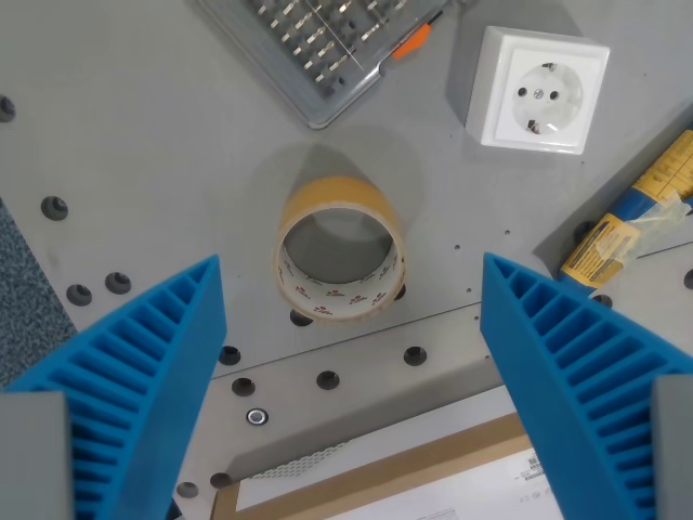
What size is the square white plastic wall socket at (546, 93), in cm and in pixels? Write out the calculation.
Physical span: about 7.1 cm
Edge pixels: (476, 79), (595, 104)
Span in pixels = sqrt((595 - 476)^2 + (104 - 79)^2) = 122 px
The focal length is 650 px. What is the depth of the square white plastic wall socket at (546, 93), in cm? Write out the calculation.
Distance from the camera = focal length * physical span / span in pixels = 650 * 7.1 / 122 = 37.8 cm
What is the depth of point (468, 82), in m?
0.41
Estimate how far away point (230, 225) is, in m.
0.45
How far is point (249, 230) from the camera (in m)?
0.46
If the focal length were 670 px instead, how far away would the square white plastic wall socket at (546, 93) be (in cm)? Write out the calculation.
Distance from the camera = focal length * physical span / span in pixels = 670 * 7.1 / 122 = 39.0 cm
